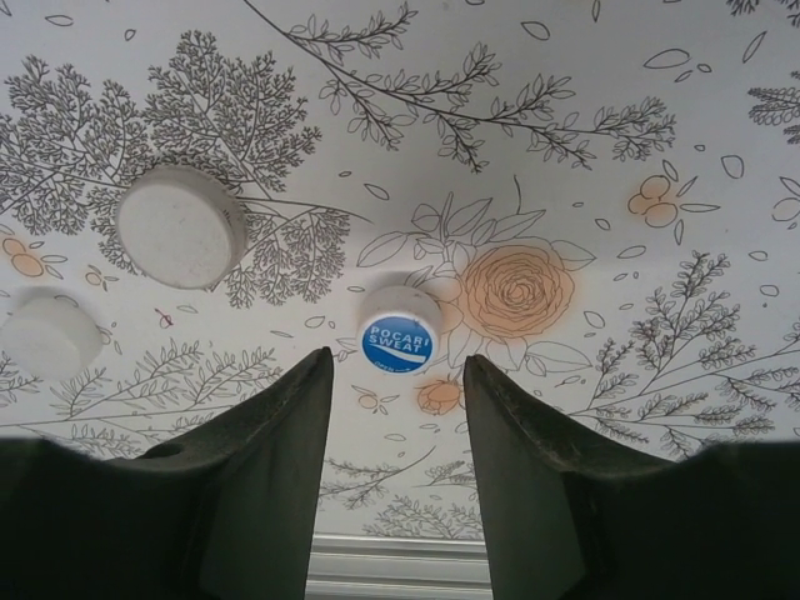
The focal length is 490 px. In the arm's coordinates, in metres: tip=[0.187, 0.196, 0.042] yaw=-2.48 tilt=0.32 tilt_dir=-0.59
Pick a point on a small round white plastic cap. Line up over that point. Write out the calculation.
Small round white plastic cap: pixel (51, 338)
Where the gripper would land: (403, 325)
Offset right in the picture ≈ -0.141 m
Offset up in the picture ≈ -0.021 m
Picture right, in the arm's axes = (cos(yaw), sin(yaw)) = (cos(-2.48), sin(-2.48)) = (-0.789, -0.614)
Picture up, in the arm's axes = (-sin(yaw), cos(yaw)) = (0.614, -0.789)
Move = offset right * picture right + offset up * picture up = -0.141 * (-0.789, -0.614) + (-0.021) * (0.614, -0.789) = (0.098, 0.103) m
New position = tip + move = (0.187, 0.196) + (0.098, 0.103) = (0.285, 0.299) m
Length of the move = sqrt(0.098^2 + 0.103^2) = 0.142 m
Lined up before moving (within 0.02 m)? 0.142 >= 0.02, so no
